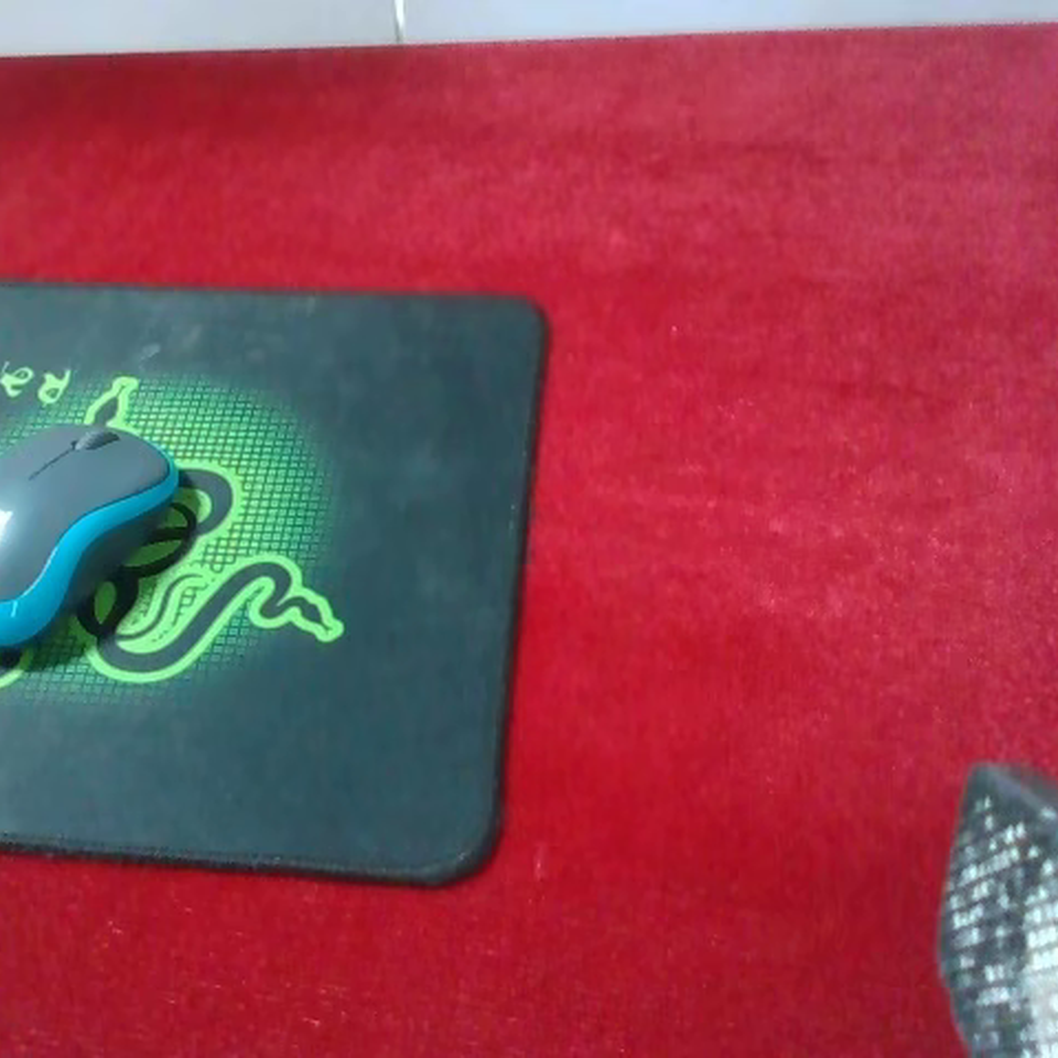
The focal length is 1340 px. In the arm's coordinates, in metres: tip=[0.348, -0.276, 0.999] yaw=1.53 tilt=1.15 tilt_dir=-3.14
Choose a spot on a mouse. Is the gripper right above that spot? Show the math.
Mouse: pixel (45, 532)
Spot straight below the gripper: below the image
Error right in the image ≈ -0.116 m
Error up in the image ≈ 0.221 m
Image right, in the arm's axes = (cos(yaw), sin(yaw)) = (cos(1.53), sin(1.53)) = (0.041, 0.999)
Image up, in the arm's axes = (-sin(yaw), cos(yaw)) = (-0.999, 0.041)
Move = error right * image right + error up * image up = -0.116 * (0.041, 0.999) + 0.221 * (-0.999, 0.041) = (-0.226, -0.107) m
Target = tip + move = (0.348, -0.276) + (-0.226, -0.107) = (0.122, -0.383) m
Distance to move = sqrt((-0.226)^2 + (-0.107)^2) = 0.250 m
Lined up (within 0.02 m)? 0.250 >= 0.02, so no
